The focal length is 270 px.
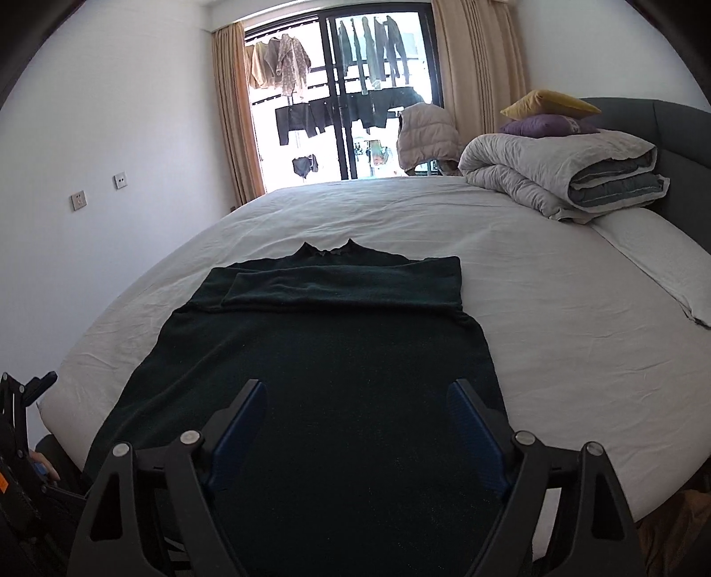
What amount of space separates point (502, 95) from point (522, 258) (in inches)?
88.90

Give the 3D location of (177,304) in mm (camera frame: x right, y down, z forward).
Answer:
(-361, -6, 463)

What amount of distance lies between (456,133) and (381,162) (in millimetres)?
1406

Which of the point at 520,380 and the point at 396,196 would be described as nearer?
the point at 520,380

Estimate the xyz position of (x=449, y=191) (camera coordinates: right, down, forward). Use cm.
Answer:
(39.2, -49.3, 103.6)

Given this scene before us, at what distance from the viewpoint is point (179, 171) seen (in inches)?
58.47

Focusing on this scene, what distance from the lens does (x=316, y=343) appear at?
32.2 cm

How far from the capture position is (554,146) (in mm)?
633

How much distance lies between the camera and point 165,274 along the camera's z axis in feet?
1.98

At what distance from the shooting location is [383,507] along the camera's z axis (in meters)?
0.16

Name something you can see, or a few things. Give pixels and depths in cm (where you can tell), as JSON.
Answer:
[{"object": "bed", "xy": [555, 284], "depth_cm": 39.7}, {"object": "purple pillow", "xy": [542, 126], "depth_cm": 71.2}, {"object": "yellow pillow", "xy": [551, 102]}, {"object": "dark green sweater", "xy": [329, 337], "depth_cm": 33.0}, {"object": "balcony door", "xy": [342, 97], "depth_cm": 198.9}, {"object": "folded grey duvet", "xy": [564, 173], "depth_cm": 58.7}]

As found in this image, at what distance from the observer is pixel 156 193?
4.265 feet

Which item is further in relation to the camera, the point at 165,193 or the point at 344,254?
the point at 165,193

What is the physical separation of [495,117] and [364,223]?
2.08m

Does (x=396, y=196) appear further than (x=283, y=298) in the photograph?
Yes

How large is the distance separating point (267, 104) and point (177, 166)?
224.4 cm

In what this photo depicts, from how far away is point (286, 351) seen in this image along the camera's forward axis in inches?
12.34

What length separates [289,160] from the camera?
3395 millimetres
